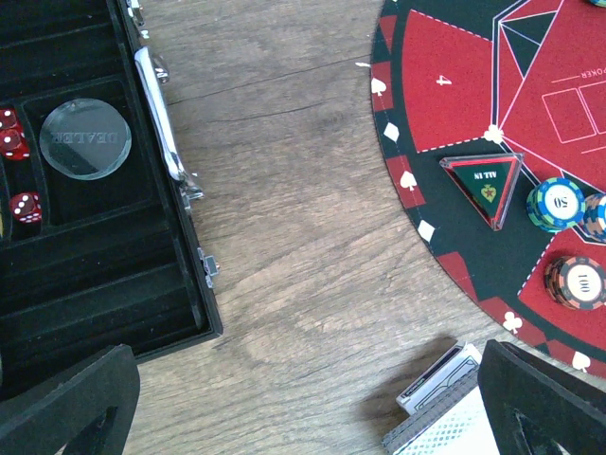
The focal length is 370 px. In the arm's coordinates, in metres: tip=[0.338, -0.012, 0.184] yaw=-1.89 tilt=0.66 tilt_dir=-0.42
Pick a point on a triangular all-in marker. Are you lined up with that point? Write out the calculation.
Triangular all-in marker: pixel (487, 177)
Going straight down, the gripper lands at: (290, 332)
Error right in the picture ≈ 0.157 m
Error up in the picture ≈ 0.117 m
Picture right, in the arm's axes = (cos(yaw), sin(yaw)) = (cos(-1.89), sin(-1.89)) = (-0.314, -0.949)
Picture up, in the arm's axes = (-sin(yaw), cos(yaw)) = (0.949, -0.314)
Move = error right × picture right + error up × picture up = 0.157 × (-0.314, -0.949) + 0.117 × (0.949, -0.314) = (0.062, -0.186) m
Target = tip + move = (0.338, -0.012) + (0.062, -0.186) = (0.400, -0.198) m
Length of the move = √(0.062² + (-0.186)²) = 0.196 m
Lined up (within 0.02 m)? 0.196 ≥ 0.02, so no
